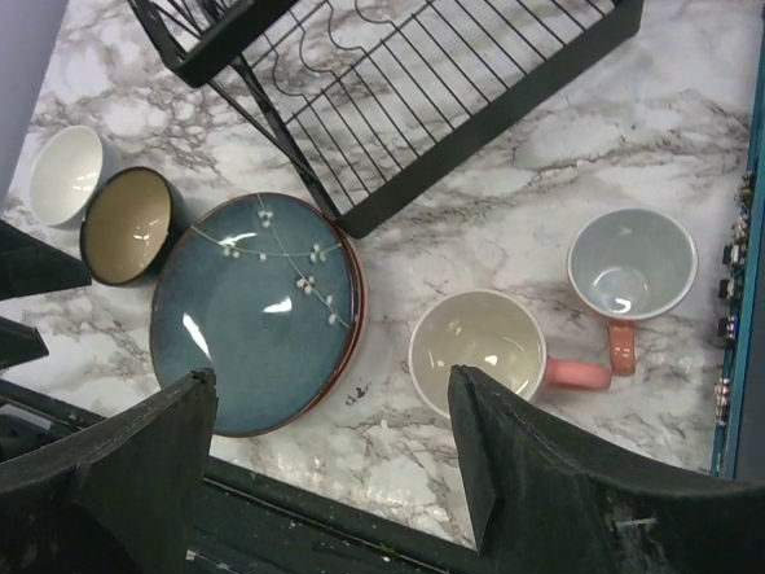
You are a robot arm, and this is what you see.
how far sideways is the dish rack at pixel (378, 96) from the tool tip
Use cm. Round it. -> 3 cm to the right
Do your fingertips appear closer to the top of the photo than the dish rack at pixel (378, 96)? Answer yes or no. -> no
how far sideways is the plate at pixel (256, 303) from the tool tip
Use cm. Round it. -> 8 cm to the left
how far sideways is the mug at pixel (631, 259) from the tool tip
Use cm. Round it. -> 20 cm to the right
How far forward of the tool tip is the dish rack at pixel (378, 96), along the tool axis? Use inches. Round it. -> 16 in
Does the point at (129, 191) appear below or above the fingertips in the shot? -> above
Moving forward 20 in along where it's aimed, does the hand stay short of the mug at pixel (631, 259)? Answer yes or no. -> no
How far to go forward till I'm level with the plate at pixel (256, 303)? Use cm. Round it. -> 22 cm
